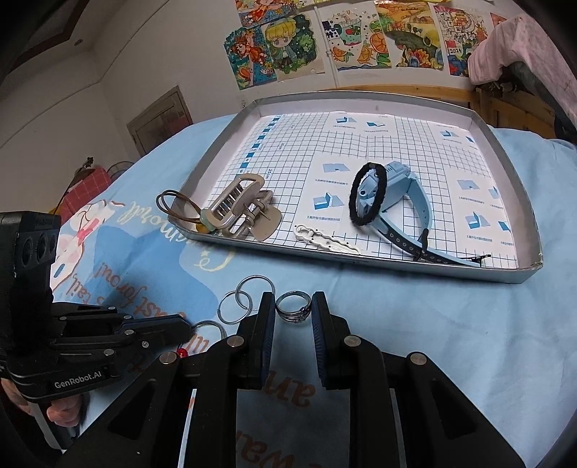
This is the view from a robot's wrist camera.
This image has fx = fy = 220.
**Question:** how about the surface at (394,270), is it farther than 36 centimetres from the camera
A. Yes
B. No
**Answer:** B

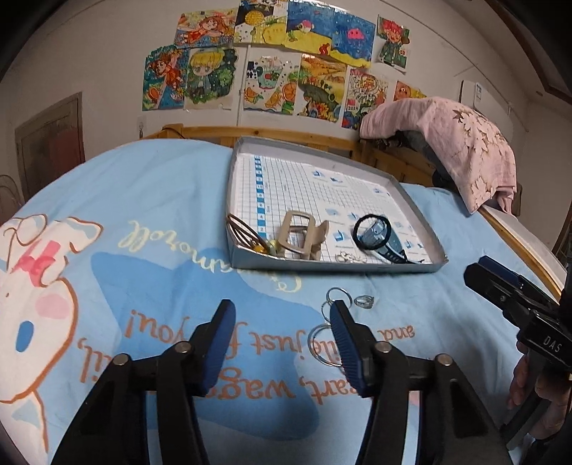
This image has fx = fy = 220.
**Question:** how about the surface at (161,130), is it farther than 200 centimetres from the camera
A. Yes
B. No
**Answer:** B

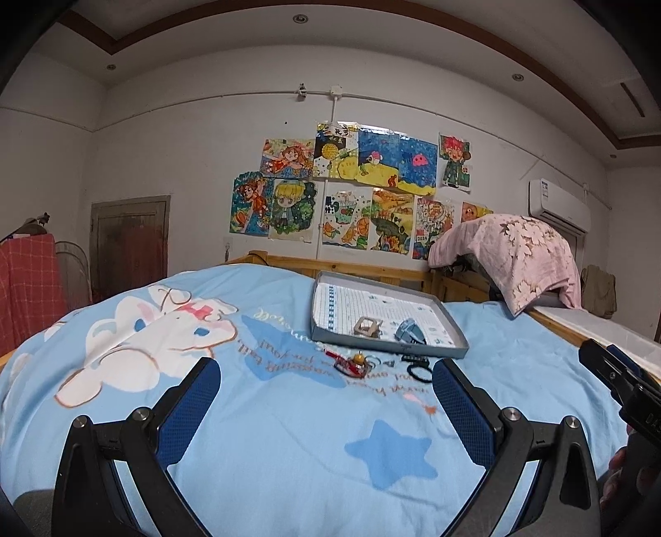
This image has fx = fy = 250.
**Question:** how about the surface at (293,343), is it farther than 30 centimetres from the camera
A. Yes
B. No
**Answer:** A

